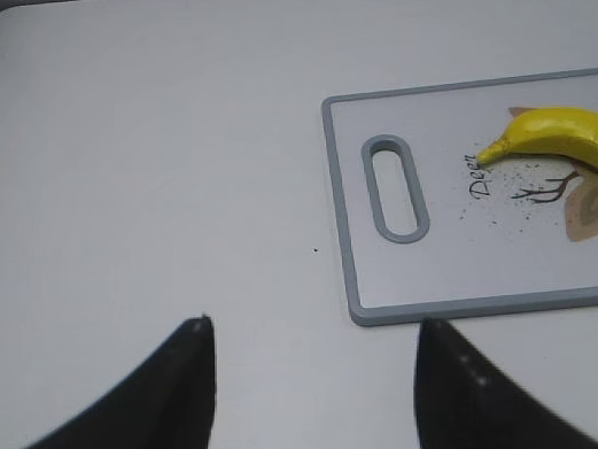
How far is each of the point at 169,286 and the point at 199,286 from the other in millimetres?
21

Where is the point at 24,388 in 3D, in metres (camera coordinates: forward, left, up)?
(0.364, 0.173, -0.104)

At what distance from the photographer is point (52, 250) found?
0.429 meters

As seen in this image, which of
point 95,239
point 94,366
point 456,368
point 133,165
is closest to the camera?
point 456,368

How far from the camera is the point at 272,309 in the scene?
0.385 m

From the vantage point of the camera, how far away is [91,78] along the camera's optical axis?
0.554m

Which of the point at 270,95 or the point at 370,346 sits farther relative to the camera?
the point at 270,95

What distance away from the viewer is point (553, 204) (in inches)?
16.16

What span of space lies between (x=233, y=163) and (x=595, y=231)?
278 mm

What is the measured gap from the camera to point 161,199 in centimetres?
45.2

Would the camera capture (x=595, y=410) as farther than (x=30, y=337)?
No

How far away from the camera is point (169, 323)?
384mm

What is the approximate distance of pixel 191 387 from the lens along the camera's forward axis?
0.327 feet

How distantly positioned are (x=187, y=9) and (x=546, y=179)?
0.415 meters

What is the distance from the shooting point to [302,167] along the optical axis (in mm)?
462

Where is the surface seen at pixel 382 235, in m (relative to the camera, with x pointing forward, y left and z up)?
(0.407, -0.061, -0.008)

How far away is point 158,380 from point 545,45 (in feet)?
1.785

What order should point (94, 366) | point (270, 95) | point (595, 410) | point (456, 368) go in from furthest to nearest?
point (270, 95) > point (94, 366) > point (595, 410) > point (456, 368)

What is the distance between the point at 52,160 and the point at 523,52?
1.436 feet

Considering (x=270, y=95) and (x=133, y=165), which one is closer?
(x=133, y=165)

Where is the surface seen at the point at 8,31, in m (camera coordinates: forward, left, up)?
(0.616, 0.315, 0.210)

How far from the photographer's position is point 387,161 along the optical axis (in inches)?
17.93

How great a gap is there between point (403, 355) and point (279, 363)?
0.079 meters
